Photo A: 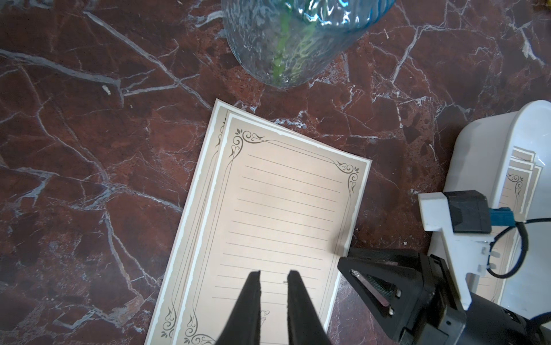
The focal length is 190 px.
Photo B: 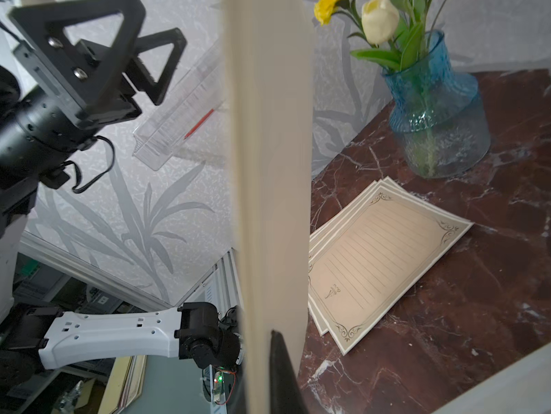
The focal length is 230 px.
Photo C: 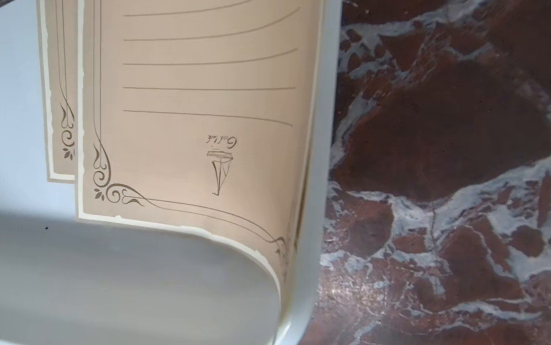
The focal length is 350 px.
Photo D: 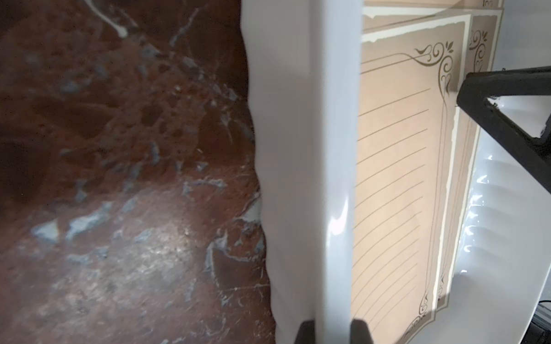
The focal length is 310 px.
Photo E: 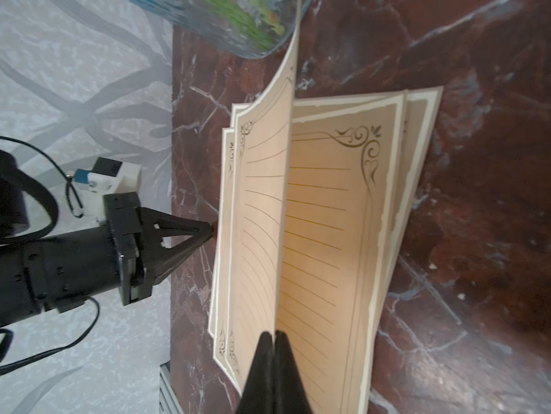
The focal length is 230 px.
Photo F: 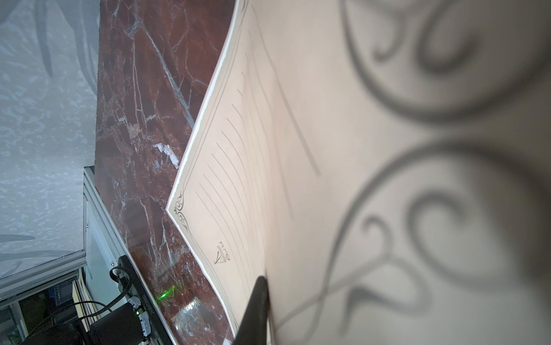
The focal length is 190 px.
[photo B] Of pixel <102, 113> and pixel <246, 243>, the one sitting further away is pixel <102, 113>.
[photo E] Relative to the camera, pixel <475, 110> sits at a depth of 102 mm.
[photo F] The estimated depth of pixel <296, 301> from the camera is 112 mm.
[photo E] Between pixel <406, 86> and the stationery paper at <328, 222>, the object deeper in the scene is the stationery paper at <328, 222>.
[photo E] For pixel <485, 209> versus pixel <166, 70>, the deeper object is pixel <166, 70>.
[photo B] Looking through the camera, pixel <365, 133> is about 637 mm away.
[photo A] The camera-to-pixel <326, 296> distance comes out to 253 mm.
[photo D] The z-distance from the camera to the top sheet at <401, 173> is 173 mm.
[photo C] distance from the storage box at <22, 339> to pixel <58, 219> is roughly 81 mm
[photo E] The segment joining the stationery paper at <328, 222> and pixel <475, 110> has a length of 87 mm.
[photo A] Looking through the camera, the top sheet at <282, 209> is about 229 mm away.
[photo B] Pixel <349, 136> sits 716 mm from the camera.
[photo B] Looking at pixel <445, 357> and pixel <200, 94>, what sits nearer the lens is pixel <445, 357>.
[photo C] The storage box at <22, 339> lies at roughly 142 mm from the camera.
